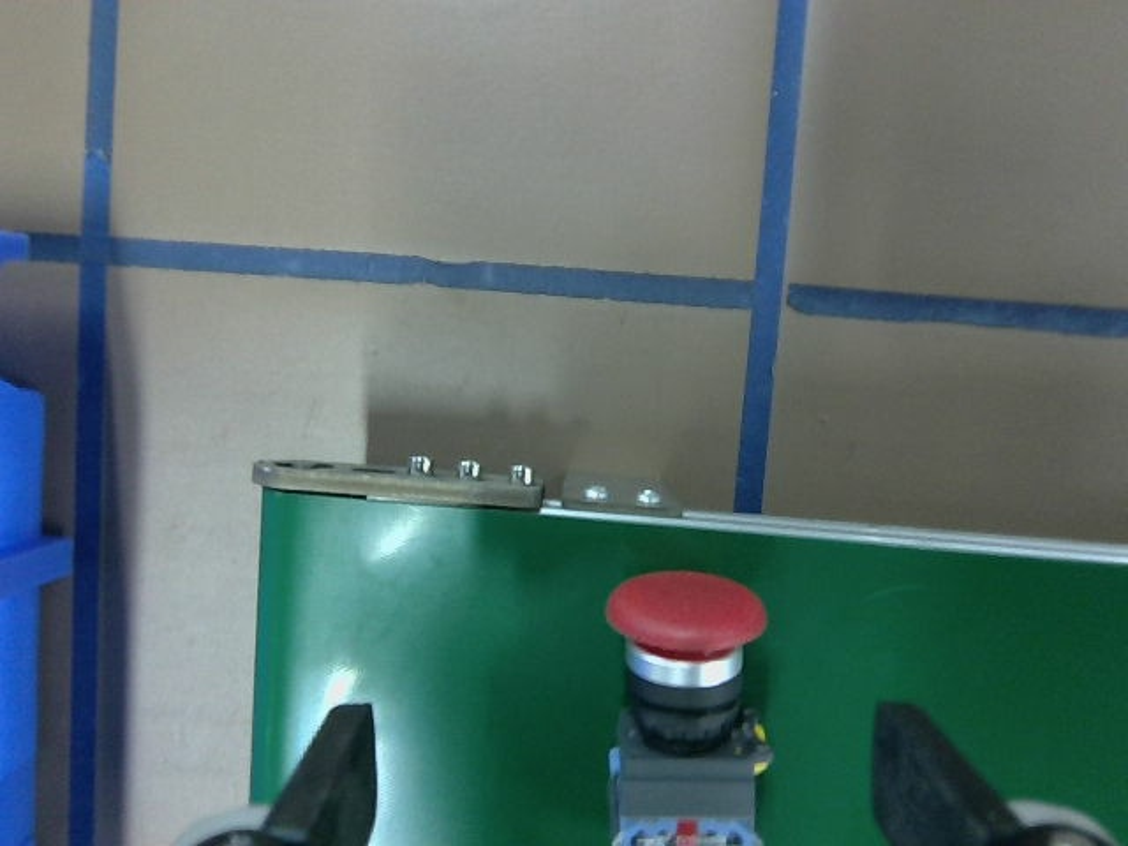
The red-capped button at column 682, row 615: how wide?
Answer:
2.4 centimeters
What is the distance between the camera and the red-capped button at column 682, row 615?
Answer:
22.2 centimeters
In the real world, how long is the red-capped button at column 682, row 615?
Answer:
4.4 centimeters
